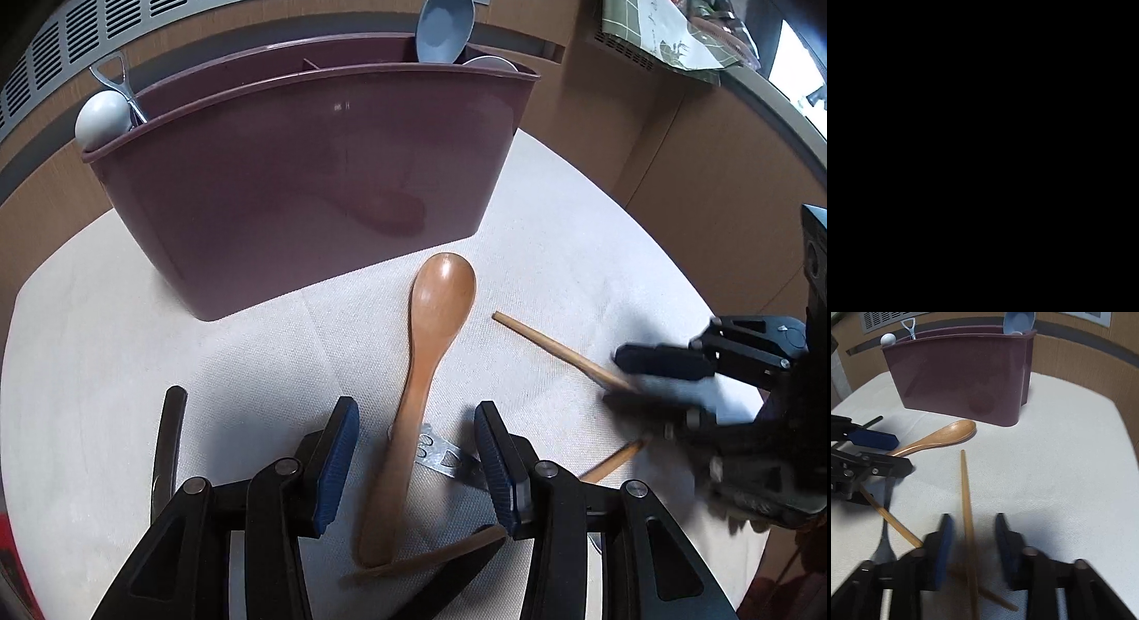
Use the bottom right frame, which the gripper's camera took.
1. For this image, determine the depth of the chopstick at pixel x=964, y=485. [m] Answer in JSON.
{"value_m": 0.146}
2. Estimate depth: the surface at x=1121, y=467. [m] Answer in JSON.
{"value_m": 0.156}
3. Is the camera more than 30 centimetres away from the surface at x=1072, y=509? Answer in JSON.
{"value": false}
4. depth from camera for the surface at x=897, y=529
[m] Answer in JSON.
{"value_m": 0.118}
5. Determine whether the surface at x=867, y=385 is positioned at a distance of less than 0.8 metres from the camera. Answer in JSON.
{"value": true}
